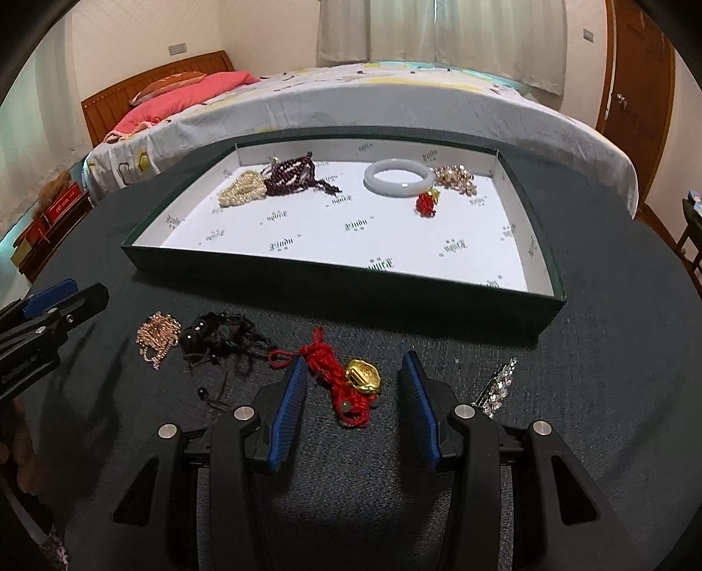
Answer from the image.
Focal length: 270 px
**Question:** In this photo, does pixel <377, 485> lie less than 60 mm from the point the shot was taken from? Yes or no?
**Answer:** No

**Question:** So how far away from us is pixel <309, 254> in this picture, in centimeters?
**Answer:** Maybe 18.9 cm.

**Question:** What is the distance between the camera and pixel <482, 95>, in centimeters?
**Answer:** 35.1 cm.

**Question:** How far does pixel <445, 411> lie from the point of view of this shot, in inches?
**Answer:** I'd estimate 3.0 in.

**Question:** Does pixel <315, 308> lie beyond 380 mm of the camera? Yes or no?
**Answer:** No

